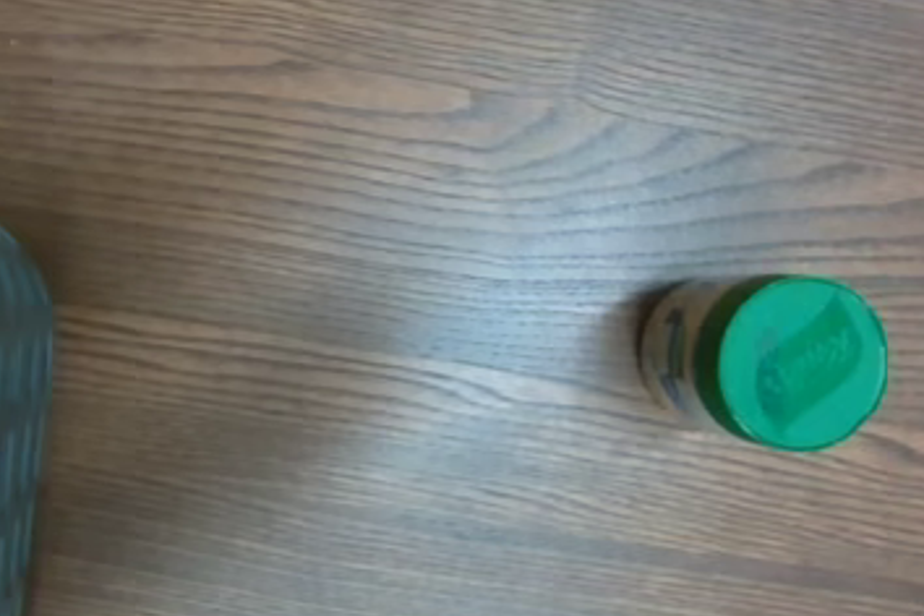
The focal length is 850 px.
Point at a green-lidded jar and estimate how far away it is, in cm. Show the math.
Position in the image: (766, 351)
Endpoints: (643, 364), (886, 364)
Apparent size = 886 - 643 = 243 px
Physical size ≈ 9.3 cm
Distance = focal length * physical size / apparent size = 850 * 9.3 / 243 = 32.5 cm
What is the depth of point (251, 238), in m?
0.379
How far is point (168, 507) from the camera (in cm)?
38.4
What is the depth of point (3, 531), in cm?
30.7
